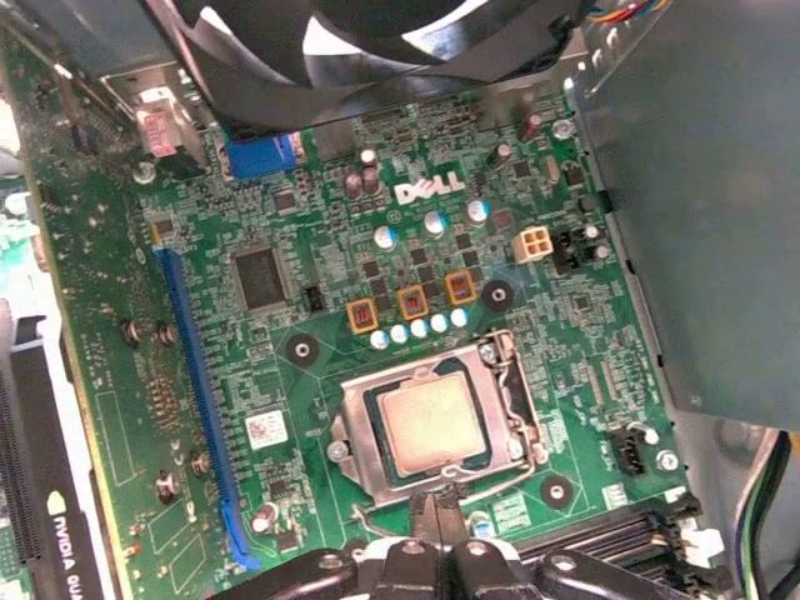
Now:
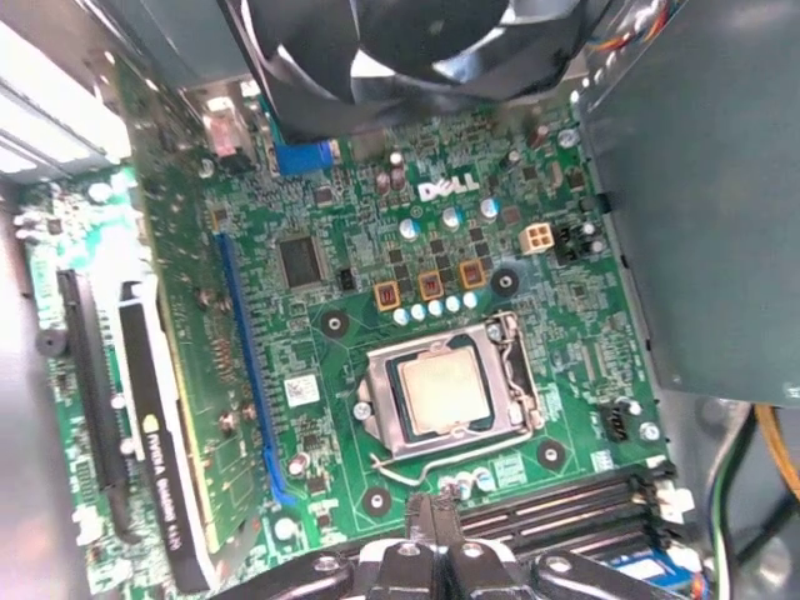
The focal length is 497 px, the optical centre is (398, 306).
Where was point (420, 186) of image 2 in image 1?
[397, 188]
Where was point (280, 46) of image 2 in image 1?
[209, 11]
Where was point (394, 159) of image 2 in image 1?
[366, 157]
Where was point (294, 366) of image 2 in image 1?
[257, 402]
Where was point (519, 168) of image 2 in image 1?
[509, 164]
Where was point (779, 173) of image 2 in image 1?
out of view
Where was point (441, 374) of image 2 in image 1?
[429, 404]
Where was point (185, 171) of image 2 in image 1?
[113, 176]
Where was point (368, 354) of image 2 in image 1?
[342, 384]
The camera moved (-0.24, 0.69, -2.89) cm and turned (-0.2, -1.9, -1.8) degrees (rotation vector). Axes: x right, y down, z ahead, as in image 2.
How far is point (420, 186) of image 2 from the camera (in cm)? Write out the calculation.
Same point in image 1: (397, 188)
Lens distortion: small
With the camera's turn undone = (397, 188) rotated by (0.2, 1.9, 1.8) degrees = (417, 186)
Shift in x = 417 - 420 = -3 px, too small to triangulate
Depth: about 21.7 cm
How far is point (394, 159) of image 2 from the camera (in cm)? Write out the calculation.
Same point in image 1: (366, 157)
Lens distortion: small
With the camera's turn undone = (366, 157) rotated by (0.2, 1.9, 1.8) degrees = (387, 155)
Shift in x = 387 - 394 = -7 px, too small to triangulate
Depth: about 20.5 cm
